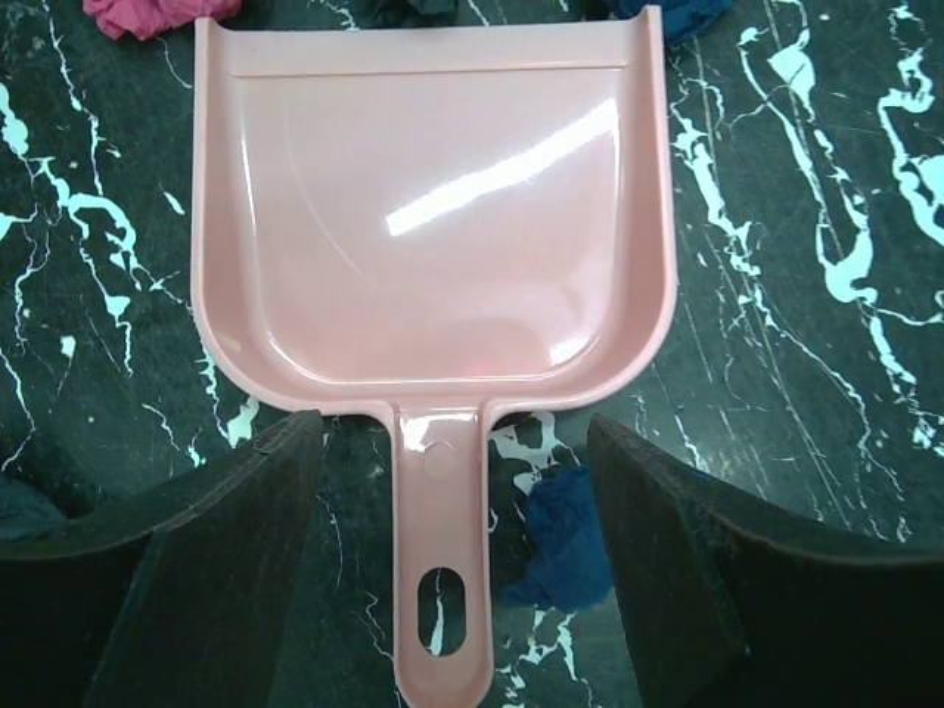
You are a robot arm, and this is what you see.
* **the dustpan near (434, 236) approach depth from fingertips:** 7 cm
